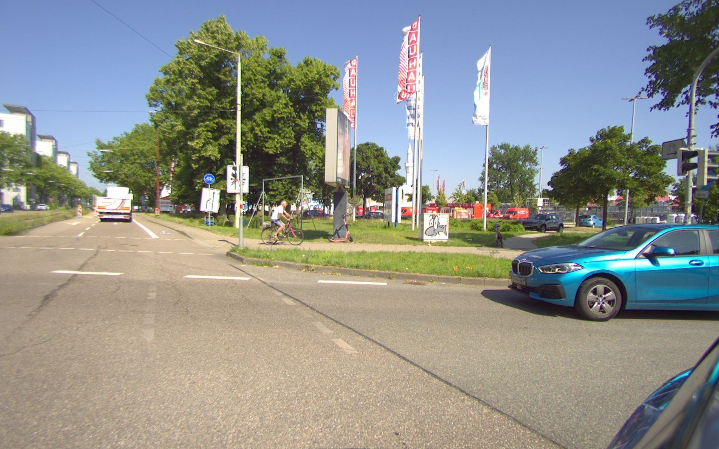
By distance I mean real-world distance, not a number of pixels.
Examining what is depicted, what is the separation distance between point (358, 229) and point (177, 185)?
30565 millimetres

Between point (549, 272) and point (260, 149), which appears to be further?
point (260, 149)

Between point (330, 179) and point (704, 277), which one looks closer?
point (704, 277)

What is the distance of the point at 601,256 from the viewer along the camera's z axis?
5528mm

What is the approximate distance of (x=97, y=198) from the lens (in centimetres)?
3268

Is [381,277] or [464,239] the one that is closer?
[381,277]

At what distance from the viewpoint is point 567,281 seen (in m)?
5.51

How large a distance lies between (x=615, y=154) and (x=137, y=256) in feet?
85.9

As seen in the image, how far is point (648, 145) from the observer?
2422 cm

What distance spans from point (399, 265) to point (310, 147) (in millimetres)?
31639

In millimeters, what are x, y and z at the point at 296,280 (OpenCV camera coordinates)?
(-1263, 1253, 8031)

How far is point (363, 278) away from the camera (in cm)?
859

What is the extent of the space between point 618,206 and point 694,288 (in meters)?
90.2

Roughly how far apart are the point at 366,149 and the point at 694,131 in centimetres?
3270

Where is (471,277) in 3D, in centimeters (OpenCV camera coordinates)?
(263, 124, 834)

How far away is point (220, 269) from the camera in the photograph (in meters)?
9.12

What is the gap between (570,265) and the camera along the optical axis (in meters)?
5.67

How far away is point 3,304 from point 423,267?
7703mm

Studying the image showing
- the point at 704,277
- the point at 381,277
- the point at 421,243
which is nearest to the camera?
the point at 704,277

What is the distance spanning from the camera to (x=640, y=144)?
2434 cm

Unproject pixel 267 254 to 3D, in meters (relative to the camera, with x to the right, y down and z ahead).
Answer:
(-2.47, 0.94, 10.46)

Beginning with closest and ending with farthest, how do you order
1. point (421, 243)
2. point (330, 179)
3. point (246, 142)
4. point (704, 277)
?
point (704, 277) < point (330, 179) < point (421, 243) < point (246, 142)

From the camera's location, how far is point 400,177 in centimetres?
3904
